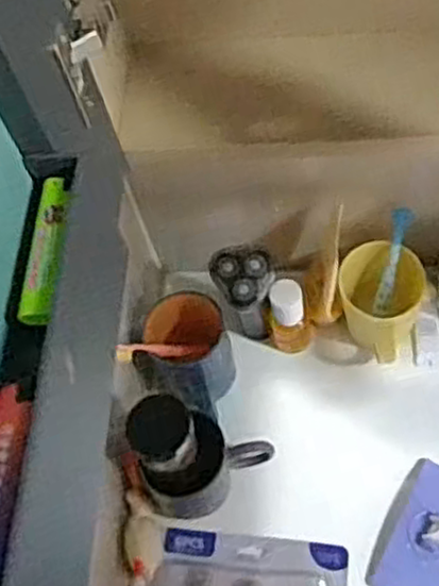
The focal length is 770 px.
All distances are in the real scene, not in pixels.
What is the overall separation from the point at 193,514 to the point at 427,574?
0.872 feet

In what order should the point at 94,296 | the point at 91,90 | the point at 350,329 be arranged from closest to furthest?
the point at 94,296
the point at 91,90
the point at 350,329

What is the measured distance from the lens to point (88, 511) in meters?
0.371

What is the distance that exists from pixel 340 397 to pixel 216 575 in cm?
24.0

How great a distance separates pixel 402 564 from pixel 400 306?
27.9cm

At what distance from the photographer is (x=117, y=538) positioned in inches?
28.04

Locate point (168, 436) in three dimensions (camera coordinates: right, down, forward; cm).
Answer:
(-3.9, 11.3, 62.6)

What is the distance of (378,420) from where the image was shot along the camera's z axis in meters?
0.881

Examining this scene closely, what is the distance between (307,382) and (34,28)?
22.06 inches

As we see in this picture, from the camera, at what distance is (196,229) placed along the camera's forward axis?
928 mm

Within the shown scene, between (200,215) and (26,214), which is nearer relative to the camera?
(26,214)

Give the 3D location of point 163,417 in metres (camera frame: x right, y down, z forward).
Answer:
(-0.044, 0.098, 0.625)

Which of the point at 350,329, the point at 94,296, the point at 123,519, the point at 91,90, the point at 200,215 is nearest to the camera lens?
the point at 94,296

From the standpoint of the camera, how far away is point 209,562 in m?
0.743

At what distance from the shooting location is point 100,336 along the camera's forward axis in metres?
0.400

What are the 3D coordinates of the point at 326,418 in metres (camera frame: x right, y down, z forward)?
(0.120, 0.139, 0.857)

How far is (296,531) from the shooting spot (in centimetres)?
80.8

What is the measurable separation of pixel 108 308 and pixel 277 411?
0.447 metres

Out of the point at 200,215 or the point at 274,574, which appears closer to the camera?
the point at 274,574

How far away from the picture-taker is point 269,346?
845 millimetres

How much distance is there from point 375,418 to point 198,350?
0.837 feet

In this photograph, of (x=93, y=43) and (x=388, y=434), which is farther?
(x=388, y=434)

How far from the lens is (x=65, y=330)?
35.5 cm
